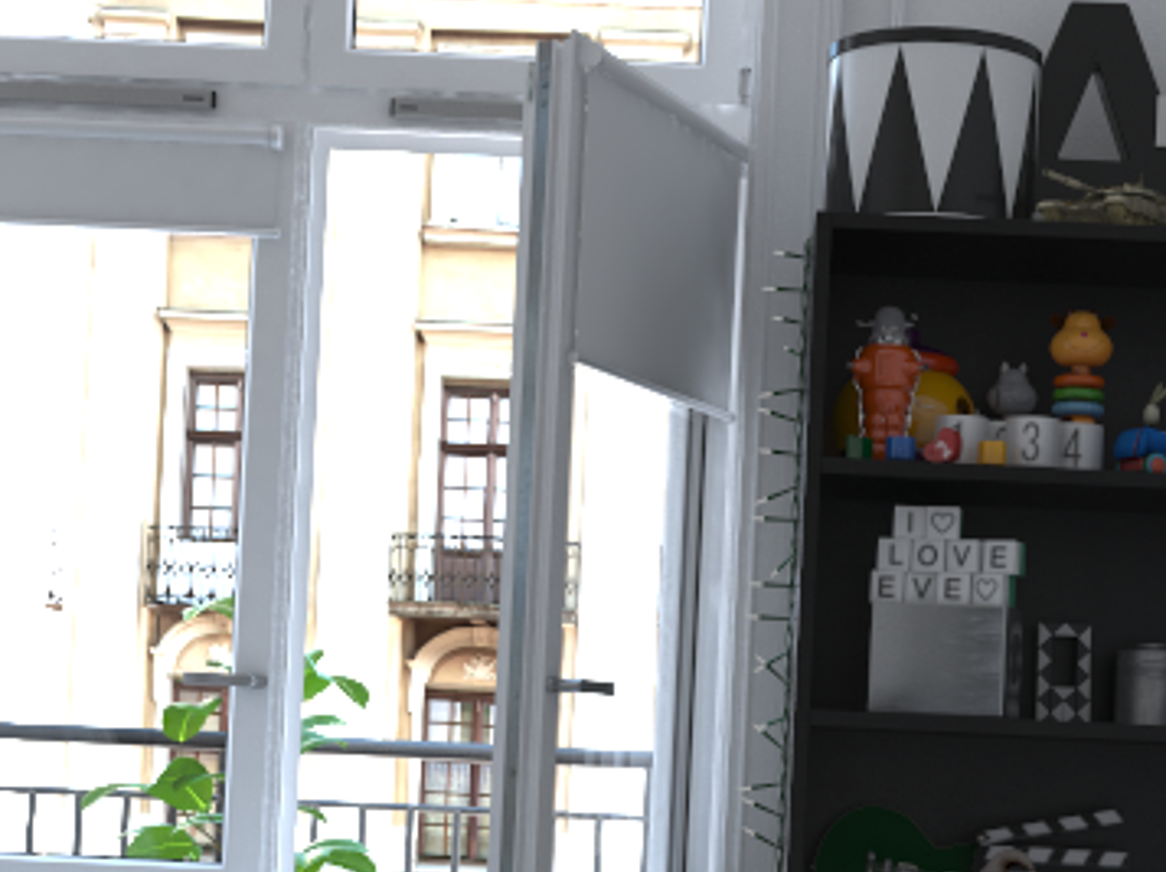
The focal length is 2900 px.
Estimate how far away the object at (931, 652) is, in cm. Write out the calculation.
Edge pixels: (869, 659), (1008, 659)
Physical size ≈ 17.3 cm
Size in the image = 1008 - 869 = 139 px
Distance = focal length * physical size / size in the image = 2900 * 17.3 / 139 = 360.9 cm
